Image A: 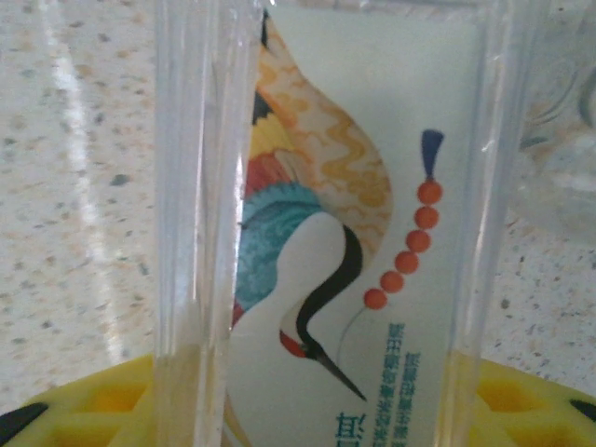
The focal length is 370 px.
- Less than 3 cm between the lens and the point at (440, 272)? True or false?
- False.
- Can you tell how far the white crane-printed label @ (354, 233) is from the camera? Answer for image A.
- Approximately 5.8 cm.
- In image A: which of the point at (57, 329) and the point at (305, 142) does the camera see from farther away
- The point at (57, 329).
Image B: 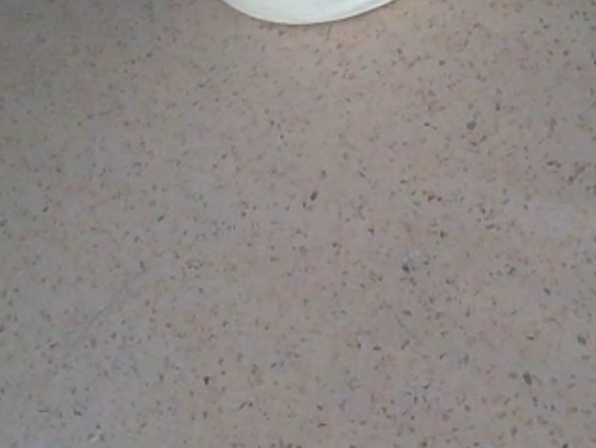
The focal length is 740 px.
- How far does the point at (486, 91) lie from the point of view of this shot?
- Approximately 34.4 cm.
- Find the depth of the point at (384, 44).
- Approximately 37.8 cm.
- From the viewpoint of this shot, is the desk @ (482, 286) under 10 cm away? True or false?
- False.
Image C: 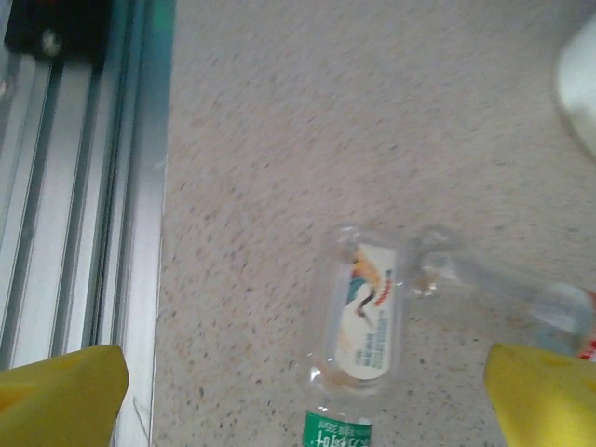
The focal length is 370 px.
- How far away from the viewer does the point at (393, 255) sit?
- Approximately 22.4 cm.
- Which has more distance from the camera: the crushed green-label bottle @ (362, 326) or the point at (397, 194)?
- The point at (397, 194).
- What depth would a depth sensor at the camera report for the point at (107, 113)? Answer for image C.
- Approximately 28.5 cm.
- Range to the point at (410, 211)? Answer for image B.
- Approximately 34.3 cm.
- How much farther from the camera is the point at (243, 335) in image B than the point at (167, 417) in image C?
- 13.8 cm.
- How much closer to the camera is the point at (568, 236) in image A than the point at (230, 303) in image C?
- 12.8 cm.
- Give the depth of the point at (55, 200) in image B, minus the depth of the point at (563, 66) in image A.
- 34.0 cm.
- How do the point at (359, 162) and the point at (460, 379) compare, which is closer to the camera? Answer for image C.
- The point at (460, 379).
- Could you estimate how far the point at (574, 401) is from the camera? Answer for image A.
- Approximately 6.2 cm.
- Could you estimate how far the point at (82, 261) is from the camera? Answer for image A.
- Approximately 11.2 cm.
